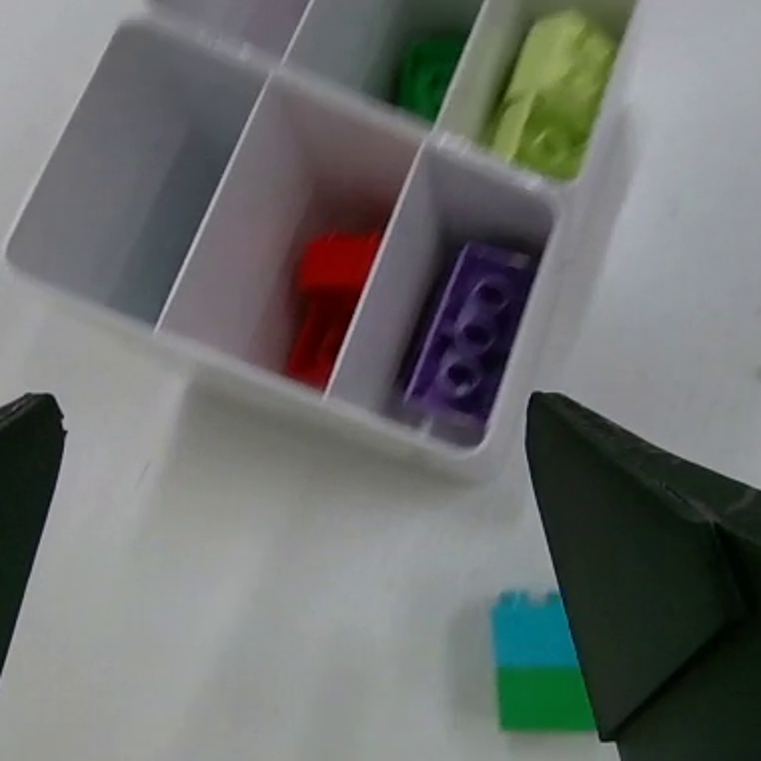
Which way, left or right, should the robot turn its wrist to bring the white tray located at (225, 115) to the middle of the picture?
left
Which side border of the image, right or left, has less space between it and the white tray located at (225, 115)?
left
